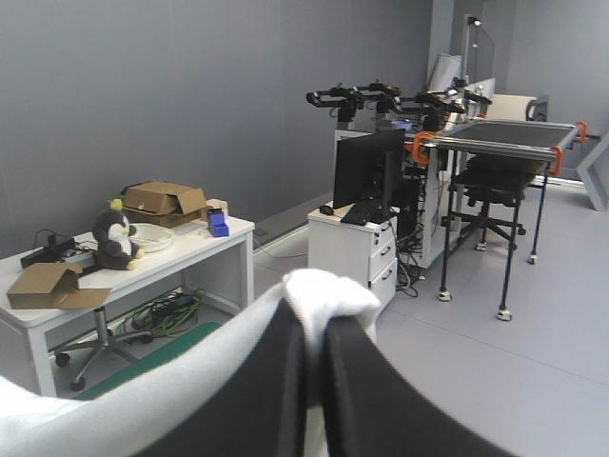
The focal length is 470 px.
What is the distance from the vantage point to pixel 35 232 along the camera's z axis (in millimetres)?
2218

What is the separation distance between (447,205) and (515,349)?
3.475 feet

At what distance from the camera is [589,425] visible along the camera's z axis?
2042 mm

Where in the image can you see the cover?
(144, 366)

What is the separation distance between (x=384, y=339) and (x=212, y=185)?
1.47m

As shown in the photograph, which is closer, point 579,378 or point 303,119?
point 579,378

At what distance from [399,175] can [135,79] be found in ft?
5.24

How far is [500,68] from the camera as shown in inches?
198.81

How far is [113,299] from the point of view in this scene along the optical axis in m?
1.82

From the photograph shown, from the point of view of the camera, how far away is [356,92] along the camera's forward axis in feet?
10.31

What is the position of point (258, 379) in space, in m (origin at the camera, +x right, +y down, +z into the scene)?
(-0.008, 0.030, 0.081)

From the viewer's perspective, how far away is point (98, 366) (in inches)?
91.53

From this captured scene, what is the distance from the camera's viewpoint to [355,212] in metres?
2.69

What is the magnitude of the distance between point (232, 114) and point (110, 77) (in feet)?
3.03

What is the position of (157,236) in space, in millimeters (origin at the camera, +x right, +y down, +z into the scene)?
(-680, 140, 2190)

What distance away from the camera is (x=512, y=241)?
299.3 centimetres

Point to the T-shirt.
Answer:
(328,296)

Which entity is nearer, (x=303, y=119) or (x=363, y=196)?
(x=363, y=196)

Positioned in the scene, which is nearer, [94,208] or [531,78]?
[94,208]
